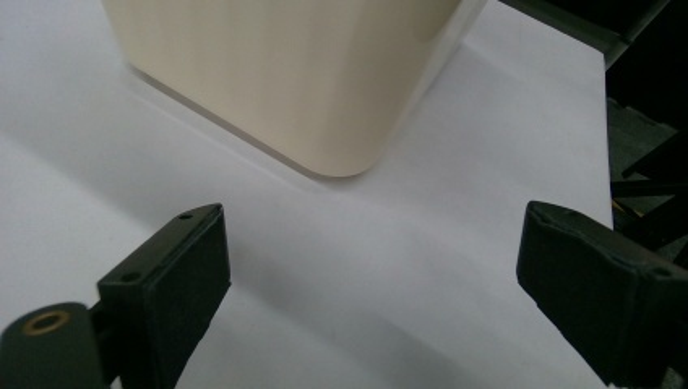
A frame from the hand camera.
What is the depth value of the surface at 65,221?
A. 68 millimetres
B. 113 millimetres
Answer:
B
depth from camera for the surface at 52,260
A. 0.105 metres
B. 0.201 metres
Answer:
A
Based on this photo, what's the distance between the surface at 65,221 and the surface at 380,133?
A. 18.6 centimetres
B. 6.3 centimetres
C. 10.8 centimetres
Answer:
C
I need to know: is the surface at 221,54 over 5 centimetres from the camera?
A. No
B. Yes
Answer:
B
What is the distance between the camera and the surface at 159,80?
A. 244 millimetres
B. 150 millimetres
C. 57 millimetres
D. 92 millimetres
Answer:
B
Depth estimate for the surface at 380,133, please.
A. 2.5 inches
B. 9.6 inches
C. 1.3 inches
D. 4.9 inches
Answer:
D
